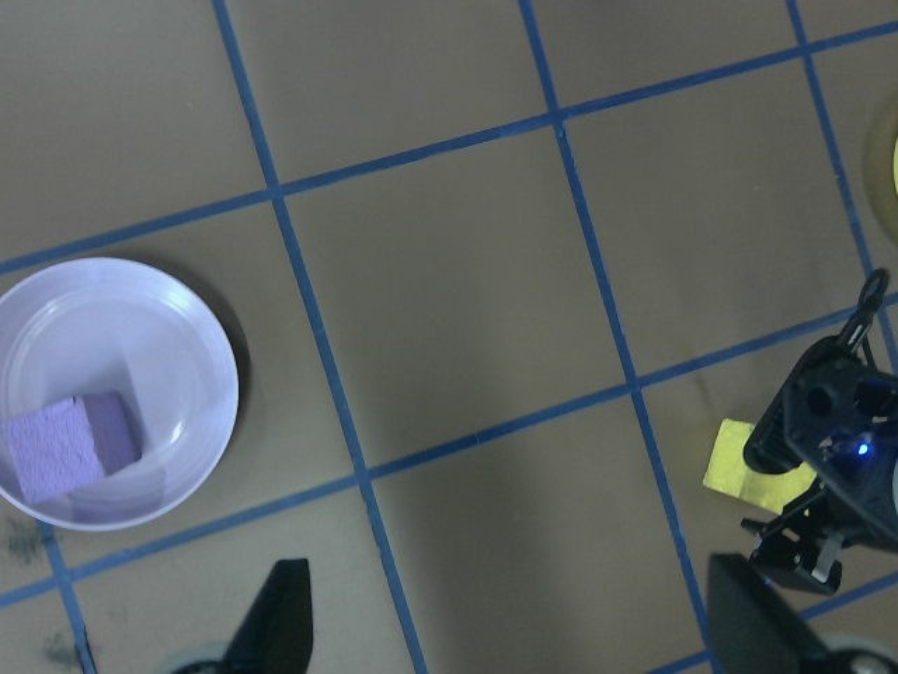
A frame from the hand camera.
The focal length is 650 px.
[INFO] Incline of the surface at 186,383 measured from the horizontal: 4 deg
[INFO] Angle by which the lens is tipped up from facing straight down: 6 deg
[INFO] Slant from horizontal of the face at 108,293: 21 deg
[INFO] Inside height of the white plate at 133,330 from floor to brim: 2 centimetres
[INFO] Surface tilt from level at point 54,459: 0 deg
